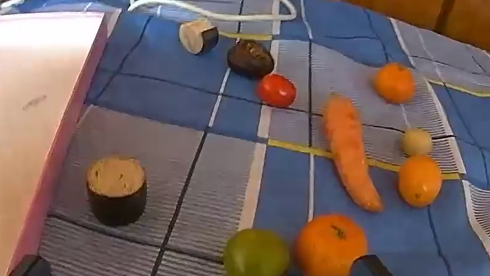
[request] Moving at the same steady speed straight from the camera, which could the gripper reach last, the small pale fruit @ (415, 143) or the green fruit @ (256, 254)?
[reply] the small pale fruit
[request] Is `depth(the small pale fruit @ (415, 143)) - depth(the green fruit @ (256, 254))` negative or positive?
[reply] positive
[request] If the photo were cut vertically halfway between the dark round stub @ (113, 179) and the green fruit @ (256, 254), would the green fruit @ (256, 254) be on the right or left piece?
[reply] right
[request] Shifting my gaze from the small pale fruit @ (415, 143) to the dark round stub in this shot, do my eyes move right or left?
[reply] left
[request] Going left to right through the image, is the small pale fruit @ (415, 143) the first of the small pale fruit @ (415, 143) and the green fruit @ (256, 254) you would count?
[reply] no
